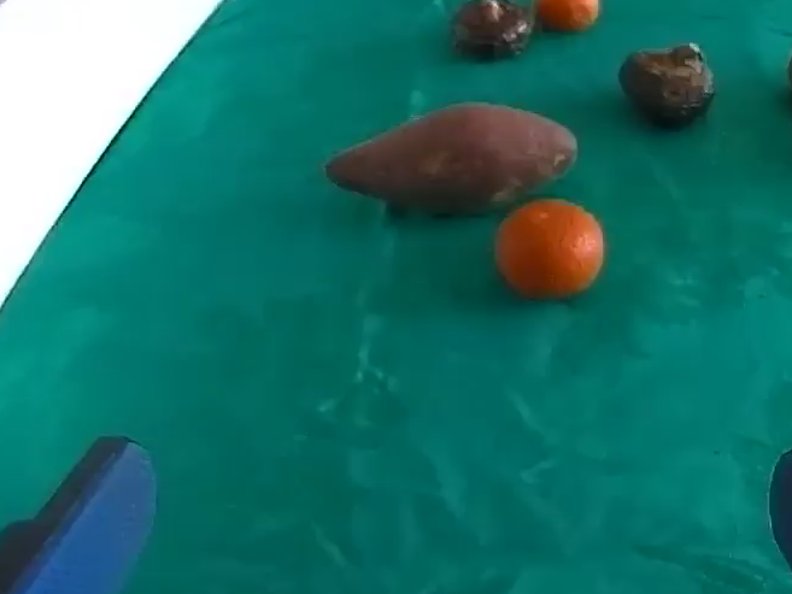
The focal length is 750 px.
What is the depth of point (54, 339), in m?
0.25
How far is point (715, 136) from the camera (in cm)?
30.0
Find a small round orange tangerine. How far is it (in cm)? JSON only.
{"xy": [544, 242], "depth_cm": 22.9}
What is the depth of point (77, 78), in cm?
31.3
